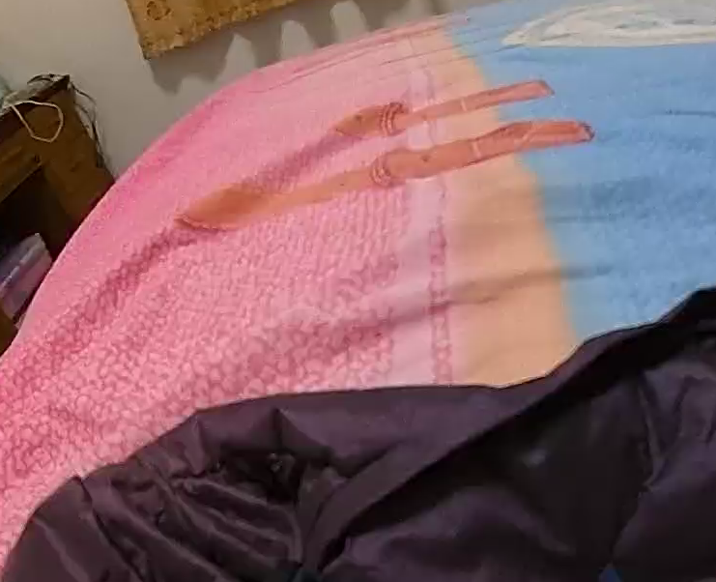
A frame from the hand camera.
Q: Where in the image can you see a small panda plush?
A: Can't see any small panda plush.
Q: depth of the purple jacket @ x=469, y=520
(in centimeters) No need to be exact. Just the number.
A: 11
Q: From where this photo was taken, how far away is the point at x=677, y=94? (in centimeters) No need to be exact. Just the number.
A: 36
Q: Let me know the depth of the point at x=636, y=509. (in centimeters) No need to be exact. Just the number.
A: 10
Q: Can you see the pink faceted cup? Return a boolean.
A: False
